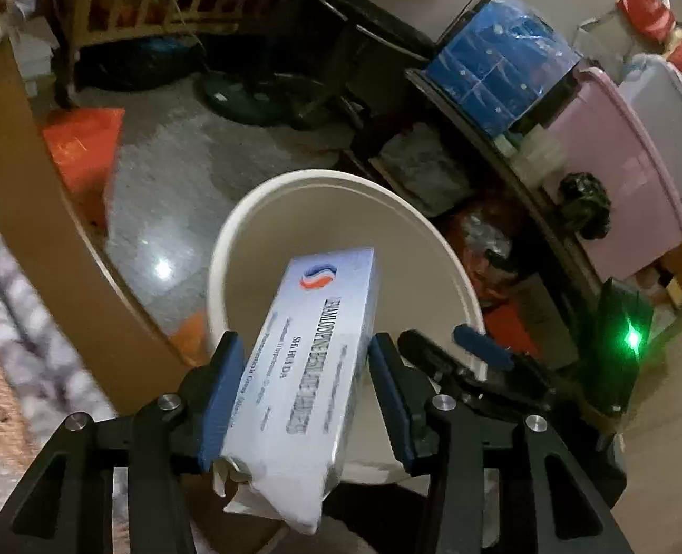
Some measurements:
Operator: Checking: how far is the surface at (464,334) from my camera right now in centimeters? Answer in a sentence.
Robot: It's roughly 25.4 cm from the lens.
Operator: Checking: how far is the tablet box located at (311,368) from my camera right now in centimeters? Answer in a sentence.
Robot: It's roughly 11.5 cm from the lens.
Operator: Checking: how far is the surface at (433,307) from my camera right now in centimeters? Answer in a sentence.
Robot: It's roughly 35.6 cm from the lens.
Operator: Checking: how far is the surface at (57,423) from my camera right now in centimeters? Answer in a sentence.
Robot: It's roughly 9.0 cm from the lens.
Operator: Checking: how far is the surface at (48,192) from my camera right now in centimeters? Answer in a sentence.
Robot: It's roughly 14.5 cm from the lens.
